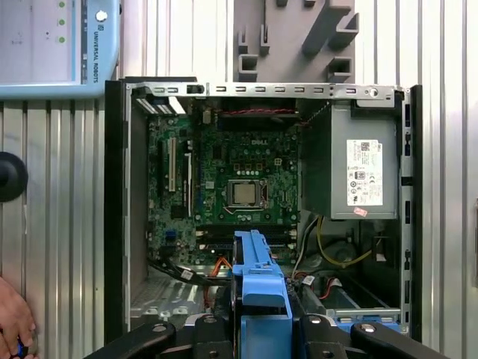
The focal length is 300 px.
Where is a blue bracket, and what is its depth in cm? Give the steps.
Location: (266, 334)
Opposite edges: (242, 296), (286, 292)
Size in the image = sqrt((286 - 242)^2 + (296 - 292)^2) = 44 px
Real size ≈ 2.0 cm
Depth = focal length * real size / size in the image = 300 * 2.0 / 44 = 13.6 cm
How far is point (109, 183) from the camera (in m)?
0.33
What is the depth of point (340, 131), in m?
0.35
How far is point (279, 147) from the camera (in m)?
0.49
